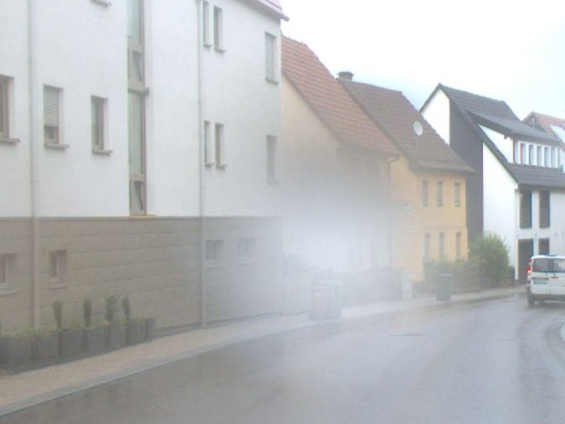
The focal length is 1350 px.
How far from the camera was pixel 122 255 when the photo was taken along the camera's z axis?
1139 inches

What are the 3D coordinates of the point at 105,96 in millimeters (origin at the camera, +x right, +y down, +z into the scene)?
(-3484, -2192, 28191)

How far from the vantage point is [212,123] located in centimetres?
3502

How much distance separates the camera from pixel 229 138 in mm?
36333

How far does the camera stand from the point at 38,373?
68.4 ft

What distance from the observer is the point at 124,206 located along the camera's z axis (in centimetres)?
2896

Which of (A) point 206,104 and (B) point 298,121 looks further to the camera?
(B) point 298,121

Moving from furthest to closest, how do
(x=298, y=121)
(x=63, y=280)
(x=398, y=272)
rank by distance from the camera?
1. (x=398, y=272)
2. (x=298, y=121)
3. (x=63, y=280)

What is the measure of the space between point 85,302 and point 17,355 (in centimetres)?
390

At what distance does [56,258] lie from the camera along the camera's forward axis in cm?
2641

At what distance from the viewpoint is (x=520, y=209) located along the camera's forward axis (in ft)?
256

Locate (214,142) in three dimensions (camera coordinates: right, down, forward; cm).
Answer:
(-168, -168, 3502)

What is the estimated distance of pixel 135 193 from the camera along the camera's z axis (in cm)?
3007

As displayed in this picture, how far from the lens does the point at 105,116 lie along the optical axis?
28433 millimetres

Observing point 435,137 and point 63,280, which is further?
point 435,137

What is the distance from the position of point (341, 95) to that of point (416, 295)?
28.4 ft

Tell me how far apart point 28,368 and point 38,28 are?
6.22 m

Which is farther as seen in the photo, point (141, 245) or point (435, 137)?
point (435, 137)

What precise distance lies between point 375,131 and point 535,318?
1175 centimetres

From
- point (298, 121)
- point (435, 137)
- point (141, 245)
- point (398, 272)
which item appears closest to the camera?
point (141, 245)

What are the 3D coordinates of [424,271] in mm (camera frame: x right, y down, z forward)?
(6665, 2668, 63581)

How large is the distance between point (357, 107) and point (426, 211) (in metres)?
8.04

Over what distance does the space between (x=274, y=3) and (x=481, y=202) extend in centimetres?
3970
